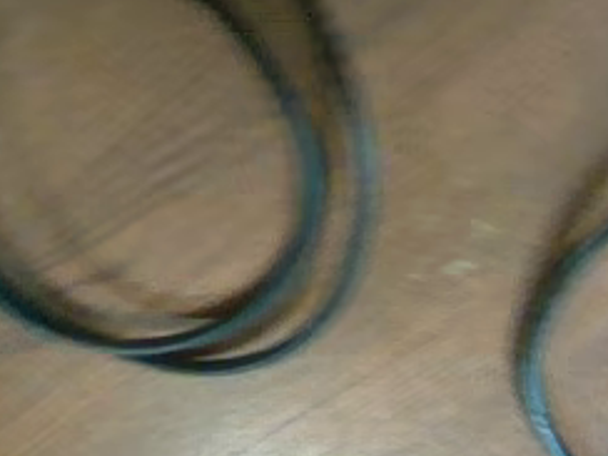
- Length of the straight line joining point (569, 332) and point (178, 302)?
(A) 123 millimeters
(B) 197 millimeters
- A
- What's the camera's distance to point (569, 332)?
(A) 490 millimeters
(B) 1042 millimeters
(C) 109 millimeters
(D) 231 millimeters
- D
- How far does point (223, 429) lie from the point of view of this shot?
(A) 133 millimeters
(B) 288 millimeters
- B
- Which object has the greater depth, point (203, 392) or point (586, 148)?
(A) point (586, 148)
(B) point (203, 392)
- B
- Please compute the straight-line distance between point (203, 392) and point (205, 41).
(A) 234 millimeters
(B) 34 millimeters
(C) 65 millimeters
(D) 123 millimeters
- D
- How far back from the lens is point (178, 302)?
(A) 275 millimeters
(B) 128 millimeters
(C) 60 millimeters
- A
- the camera and point (340, 402) more than 600 millimeters apart?
(A) No
(B) Yes
- A
- How far apart, point to point, are point (340, 402) and point (223, 429)?
(A) 26 millimeters
(B) 48 millimeters
- B
